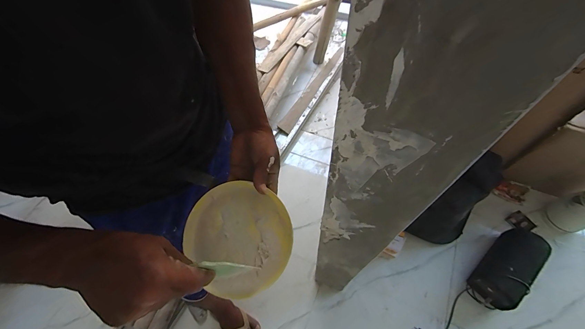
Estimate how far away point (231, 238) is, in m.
0.418
